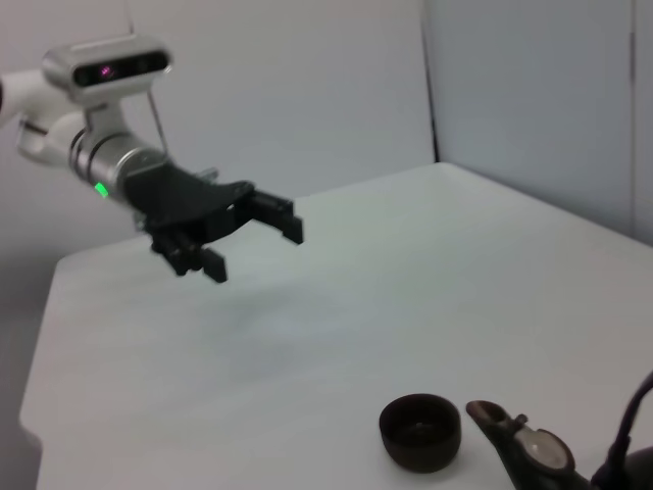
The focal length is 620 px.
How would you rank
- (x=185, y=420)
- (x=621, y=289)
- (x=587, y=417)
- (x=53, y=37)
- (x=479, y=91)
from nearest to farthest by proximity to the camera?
(x=587, y=417)
(x=185, y=420)
(x=621, y=289)
(x=53, y=37)
(x=479, y=91)

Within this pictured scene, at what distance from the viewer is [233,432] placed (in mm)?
448

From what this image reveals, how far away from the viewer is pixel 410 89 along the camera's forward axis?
91.7cm

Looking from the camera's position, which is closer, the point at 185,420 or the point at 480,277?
the point at 185,420

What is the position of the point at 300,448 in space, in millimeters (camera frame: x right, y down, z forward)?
(-22, 138, 423)

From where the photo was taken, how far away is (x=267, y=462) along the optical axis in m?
0.415

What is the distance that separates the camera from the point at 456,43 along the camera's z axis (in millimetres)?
844

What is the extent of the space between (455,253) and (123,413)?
36.9 cm

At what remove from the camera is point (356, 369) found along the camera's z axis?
0.497 metres

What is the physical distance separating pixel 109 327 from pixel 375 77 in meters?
0.508

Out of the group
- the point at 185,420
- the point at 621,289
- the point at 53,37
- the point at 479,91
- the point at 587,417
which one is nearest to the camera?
the point at 587,417

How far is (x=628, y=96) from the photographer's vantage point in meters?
0.604

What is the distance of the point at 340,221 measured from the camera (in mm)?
805

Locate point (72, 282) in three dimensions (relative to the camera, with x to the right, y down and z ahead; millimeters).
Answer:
(-311, 43, 743)

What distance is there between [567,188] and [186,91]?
0.489 metres

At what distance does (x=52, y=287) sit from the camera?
740 millimetres

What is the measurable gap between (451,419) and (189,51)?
589 millimetres

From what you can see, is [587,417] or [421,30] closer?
[587,417]

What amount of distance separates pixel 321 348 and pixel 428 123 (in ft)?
1.716

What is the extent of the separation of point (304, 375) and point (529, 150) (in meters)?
0.440

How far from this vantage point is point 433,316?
1.821ft

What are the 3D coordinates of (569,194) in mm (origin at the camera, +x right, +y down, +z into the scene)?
(276, -61, 727)

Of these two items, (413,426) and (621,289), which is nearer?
(413,426)
